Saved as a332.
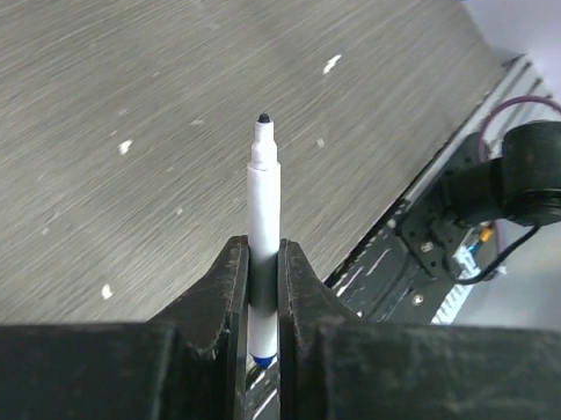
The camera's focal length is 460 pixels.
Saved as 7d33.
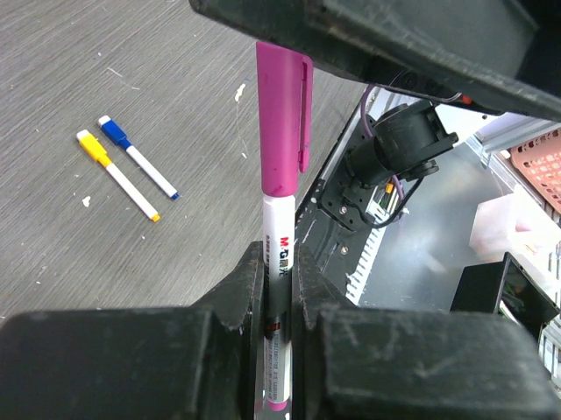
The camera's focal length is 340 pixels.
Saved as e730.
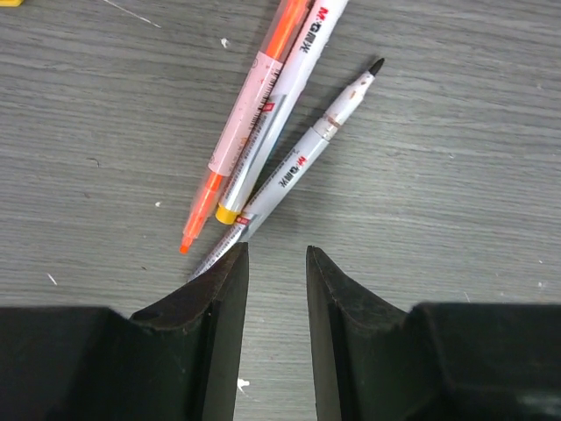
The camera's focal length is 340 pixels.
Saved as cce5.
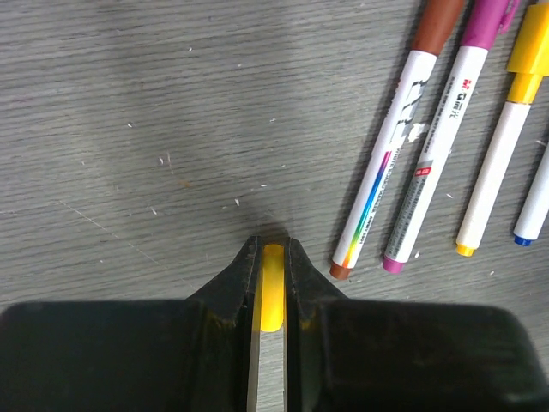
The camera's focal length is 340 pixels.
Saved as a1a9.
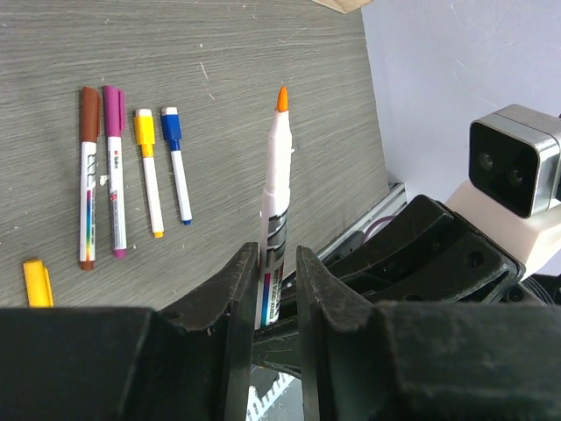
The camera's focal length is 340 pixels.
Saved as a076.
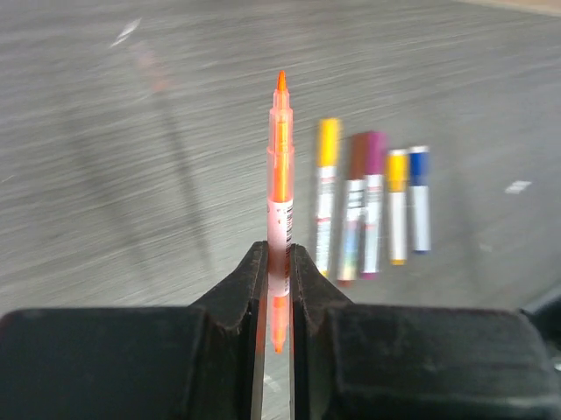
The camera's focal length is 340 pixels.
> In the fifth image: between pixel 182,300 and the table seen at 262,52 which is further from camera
the table seen at 262,52
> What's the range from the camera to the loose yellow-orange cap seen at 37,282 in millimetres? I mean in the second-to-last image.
240 mm
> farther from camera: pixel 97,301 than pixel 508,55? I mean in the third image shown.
yep
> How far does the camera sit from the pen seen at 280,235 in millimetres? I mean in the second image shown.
107 mm
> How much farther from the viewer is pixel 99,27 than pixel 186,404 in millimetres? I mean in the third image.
54 mm
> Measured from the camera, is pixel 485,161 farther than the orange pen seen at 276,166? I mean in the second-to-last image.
yep
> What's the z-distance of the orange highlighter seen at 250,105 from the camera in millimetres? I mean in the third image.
129 mm
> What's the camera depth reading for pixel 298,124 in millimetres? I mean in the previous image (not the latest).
468 mm
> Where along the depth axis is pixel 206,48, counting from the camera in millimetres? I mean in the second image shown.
449 mm
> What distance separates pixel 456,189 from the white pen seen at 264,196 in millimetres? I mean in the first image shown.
404 mm
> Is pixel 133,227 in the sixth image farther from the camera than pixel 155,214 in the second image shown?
nope
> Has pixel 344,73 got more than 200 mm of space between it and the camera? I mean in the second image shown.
nope
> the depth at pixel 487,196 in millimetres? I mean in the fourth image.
152 mm
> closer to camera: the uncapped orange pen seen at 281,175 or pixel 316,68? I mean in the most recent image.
the uncapped orange pen seen at 281,175
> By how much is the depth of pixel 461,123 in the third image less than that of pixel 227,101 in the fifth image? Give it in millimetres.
230 mm
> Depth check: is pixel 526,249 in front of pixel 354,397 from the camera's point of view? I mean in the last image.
nope
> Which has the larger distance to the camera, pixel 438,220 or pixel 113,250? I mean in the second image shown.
pixel 438,220
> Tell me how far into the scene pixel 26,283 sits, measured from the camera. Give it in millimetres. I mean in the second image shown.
290 mm
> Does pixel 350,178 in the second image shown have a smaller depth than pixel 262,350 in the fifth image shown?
nope
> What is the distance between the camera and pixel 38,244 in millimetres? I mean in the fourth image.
137 mm
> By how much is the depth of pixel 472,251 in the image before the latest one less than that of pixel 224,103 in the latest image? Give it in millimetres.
122 mm
